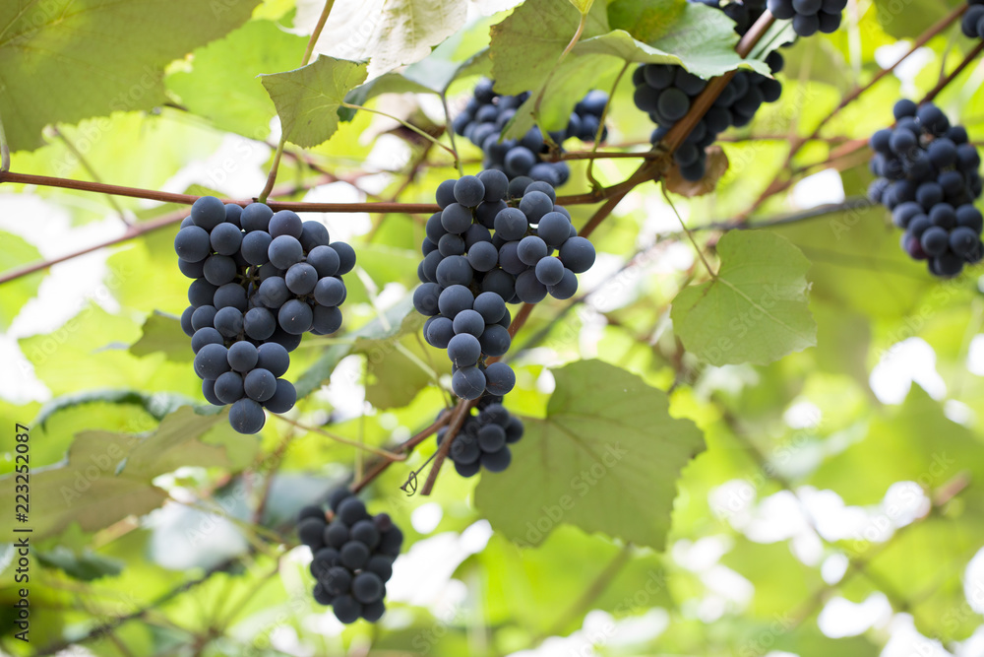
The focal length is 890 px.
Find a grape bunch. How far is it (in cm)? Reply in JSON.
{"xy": [255, 300], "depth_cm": 41.6}
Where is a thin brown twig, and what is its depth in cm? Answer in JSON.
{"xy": [341, 438], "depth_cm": 53.0}
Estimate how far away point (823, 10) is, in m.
0.495
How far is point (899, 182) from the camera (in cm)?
61.0
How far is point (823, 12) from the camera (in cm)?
49.8
